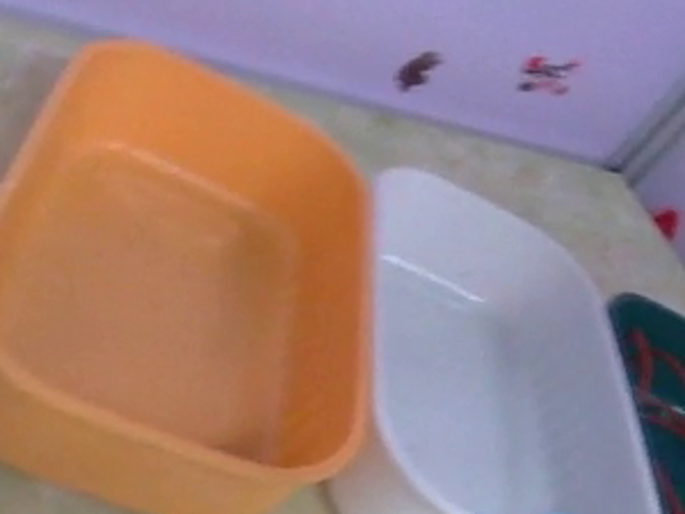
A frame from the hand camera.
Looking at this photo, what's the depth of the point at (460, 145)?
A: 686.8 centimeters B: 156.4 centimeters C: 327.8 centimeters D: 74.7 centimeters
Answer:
D
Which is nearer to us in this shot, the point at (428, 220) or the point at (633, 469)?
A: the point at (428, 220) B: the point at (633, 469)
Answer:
B
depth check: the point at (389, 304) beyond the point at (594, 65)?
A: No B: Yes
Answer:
A
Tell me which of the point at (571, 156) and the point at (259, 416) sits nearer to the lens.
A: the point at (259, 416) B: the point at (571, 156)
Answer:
A
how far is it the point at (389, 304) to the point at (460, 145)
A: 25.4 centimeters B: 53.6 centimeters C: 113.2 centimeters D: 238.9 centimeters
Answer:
A
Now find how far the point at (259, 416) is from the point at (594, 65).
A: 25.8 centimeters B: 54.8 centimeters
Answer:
B
